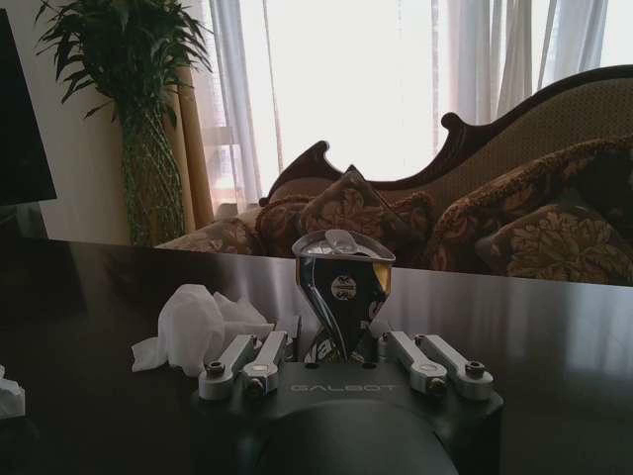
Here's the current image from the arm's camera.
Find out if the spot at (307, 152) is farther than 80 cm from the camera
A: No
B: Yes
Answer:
B
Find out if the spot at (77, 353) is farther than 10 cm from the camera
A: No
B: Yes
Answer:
B
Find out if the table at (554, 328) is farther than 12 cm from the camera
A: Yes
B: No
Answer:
A
